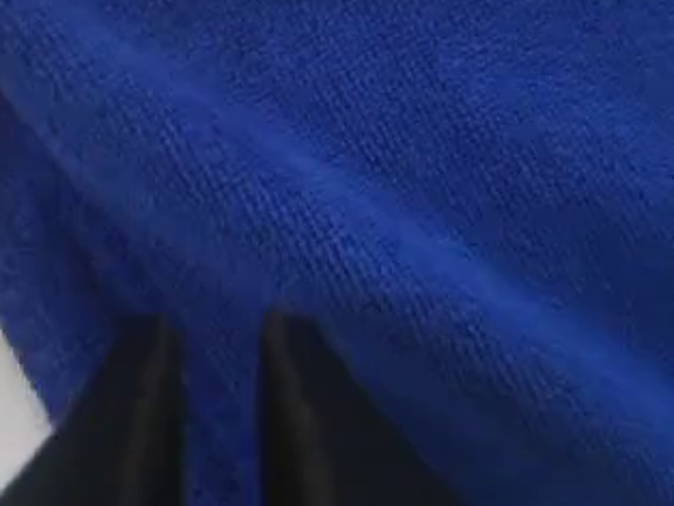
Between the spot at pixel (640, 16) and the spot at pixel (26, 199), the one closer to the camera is the spot at pixel (26, 199).
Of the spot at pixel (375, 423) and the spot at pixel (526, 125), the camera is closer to the spot at pixel (375, 423).
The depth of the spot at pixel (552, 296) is 143 millimetres.
